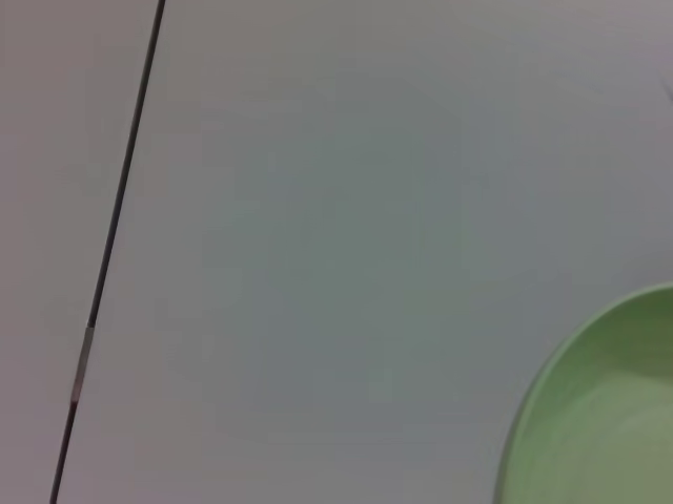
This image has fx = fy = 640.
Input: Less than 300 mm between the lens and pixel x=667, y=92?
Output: No
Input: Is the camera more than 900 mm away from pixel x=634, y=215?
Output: No
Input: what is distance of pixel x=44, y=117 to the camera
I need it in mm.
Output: 390 mm
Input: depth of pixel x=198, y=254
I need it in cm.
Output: 40.8 cm
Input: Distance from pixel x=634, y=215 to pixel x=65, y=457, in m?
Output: 0.430 m
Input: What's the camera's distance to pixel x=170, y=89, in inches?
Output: 16.0 in
